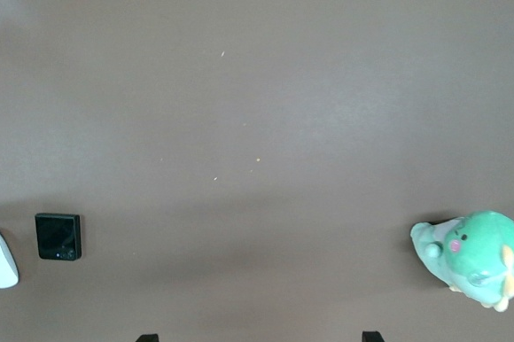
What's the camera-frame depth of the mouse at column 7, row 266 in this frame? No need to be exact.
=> Around 62 centimetres.
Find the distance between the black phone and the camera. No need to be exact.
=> Around 61 centimetres.
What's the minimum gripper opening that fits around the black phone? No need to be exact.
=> Around 8 centimetres.
